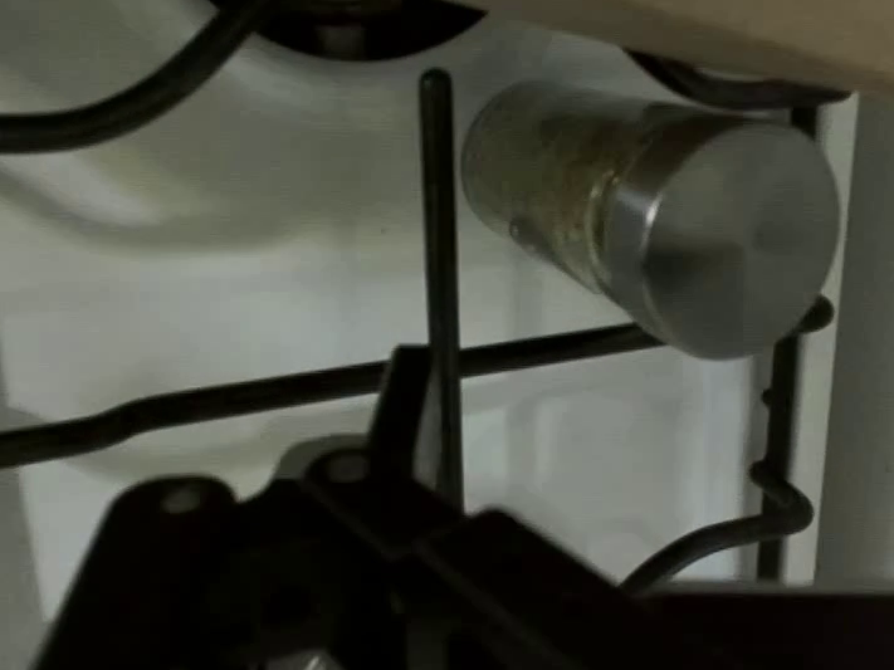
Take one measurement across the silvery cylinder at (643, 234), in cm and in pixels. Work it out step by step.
True size ≈ 4.3 cm
Edges: (630, 317), (665, 102)
Apparent size = √((665 - 630)² + (317 - 102)²) = 218 px
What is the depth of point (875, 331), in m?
0.32
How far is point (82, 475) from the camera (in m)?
0.22
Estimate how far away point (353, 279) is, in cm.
24.0
